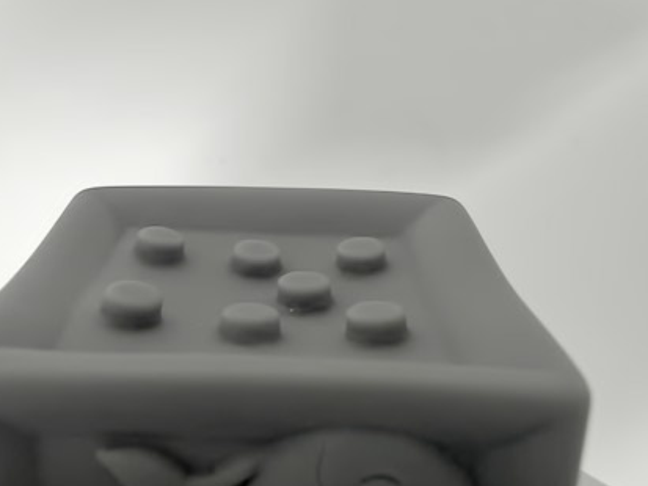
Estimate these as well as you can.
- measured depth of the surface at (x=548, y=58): 19.7cm
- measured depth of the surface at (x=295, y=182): 20.5cm
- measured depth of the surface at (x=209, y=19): 19.0cm
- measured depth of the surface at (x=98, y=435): 7.1cm
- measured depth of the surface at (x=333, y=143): 20.2cm
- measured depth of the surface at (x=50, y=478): 7.3cm
